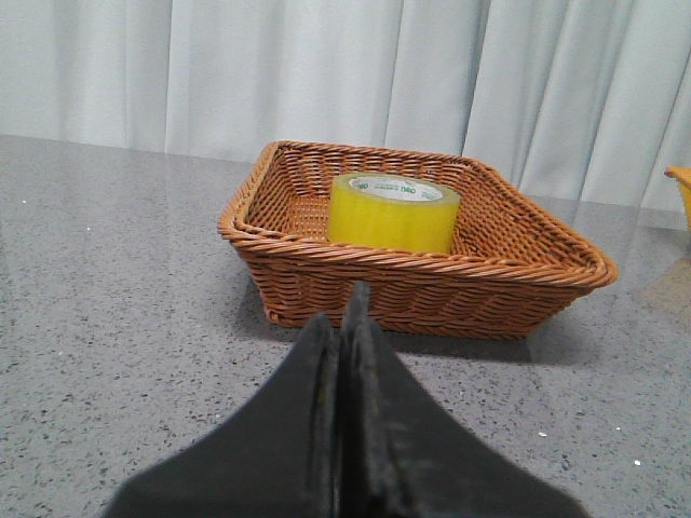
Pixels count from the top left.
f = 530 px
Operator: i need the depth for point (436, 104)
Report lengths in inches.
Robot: 29.7 in
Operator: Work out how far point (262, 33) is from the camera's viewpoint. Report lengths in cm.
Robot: 72.4 cm
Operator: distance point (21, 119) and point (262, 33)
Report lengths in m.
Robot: 0.370 m
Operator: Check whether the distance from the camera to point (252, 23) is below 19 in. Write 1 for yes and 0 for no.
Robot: 0
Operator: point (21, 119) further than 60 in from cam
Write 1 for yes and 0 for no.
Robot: 0
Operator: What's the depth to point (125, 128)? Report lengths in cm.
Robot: 76.6 cm
